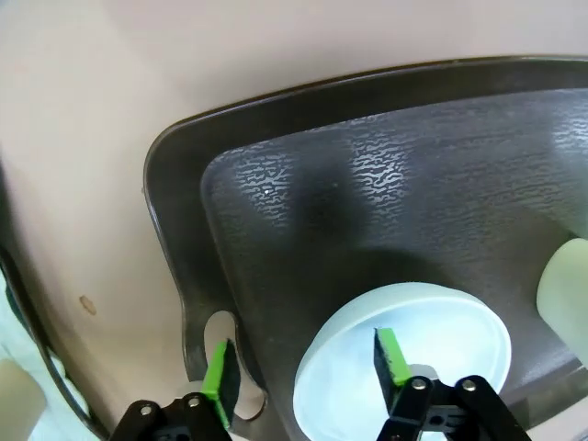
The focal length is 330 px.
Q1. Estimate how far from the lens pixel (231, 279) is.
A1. About 17.5cm

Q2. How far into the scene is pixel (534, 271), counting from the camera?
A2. About 18.4cm

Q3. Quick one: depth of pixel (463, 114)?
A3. About 15.6cm

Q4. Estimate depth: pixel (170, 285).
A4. About 17.6cm

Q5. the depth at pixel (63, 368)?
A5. About 18.9cm

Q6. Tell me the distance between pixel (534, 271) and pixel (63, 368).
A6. About 34.1cm

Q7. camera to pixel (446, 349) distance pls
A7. About 16.7cm

